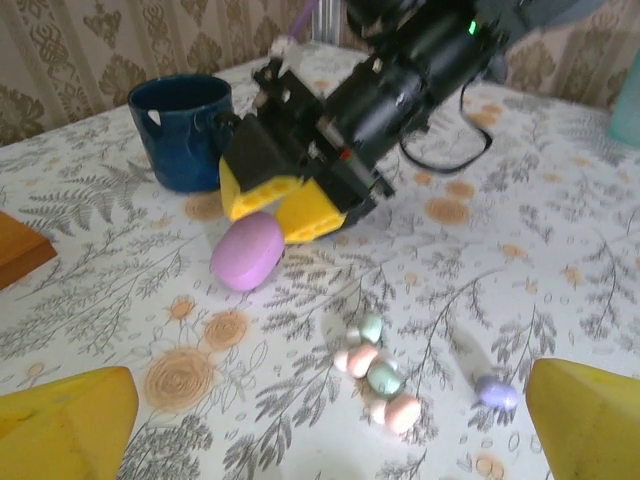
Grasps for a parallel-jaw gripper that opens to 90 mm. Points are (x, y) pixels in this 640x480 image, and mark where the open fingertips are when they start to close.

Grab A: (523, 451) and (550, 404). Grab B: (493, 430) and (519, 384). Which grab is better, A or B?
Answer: B

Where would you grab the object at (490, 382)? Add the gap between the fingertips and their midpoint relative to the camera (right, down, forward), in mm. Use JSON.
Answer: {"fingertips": [[478, 420], [505, 375]], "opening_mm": 37, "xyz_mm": [98, 90, 223]}

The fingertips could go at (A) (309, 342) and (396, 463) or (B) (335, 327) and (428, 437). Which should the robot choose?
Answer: B

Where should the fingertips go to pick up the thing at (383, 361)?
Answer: [[354, 315], [407, 448]]

